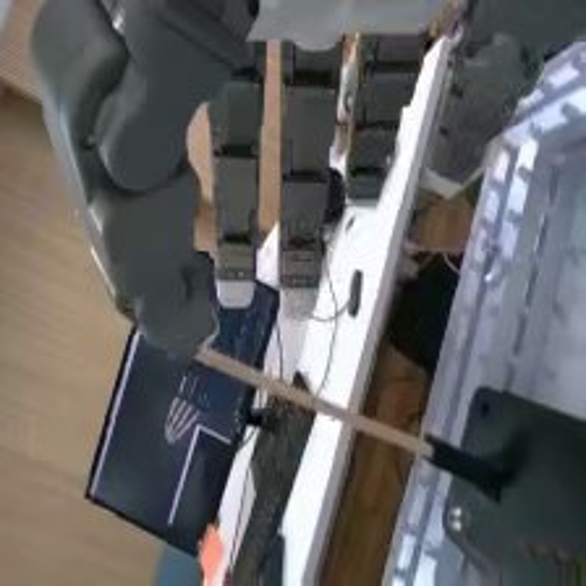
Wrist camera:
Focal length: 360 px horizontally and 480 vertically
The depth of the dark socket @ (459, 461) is 18 cm.
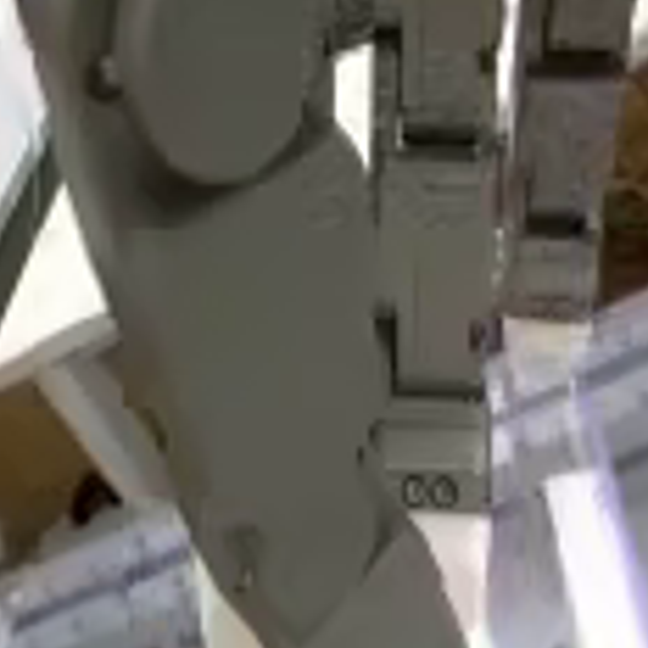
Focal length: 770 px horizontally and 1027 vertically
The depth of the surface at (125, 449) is 74 cm.
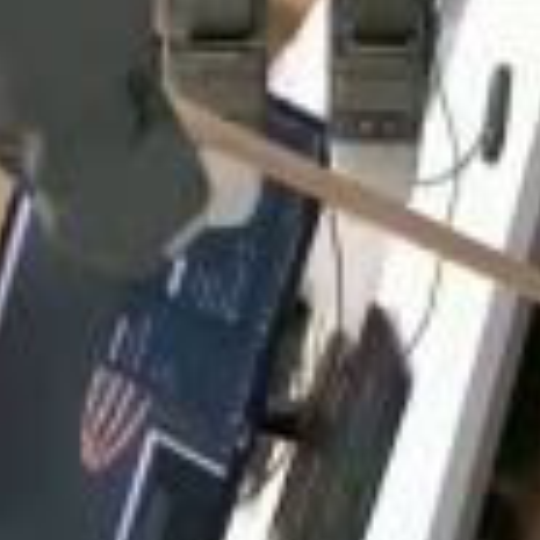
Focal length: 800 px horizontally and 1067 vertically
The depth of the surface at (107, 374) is 92 cm.
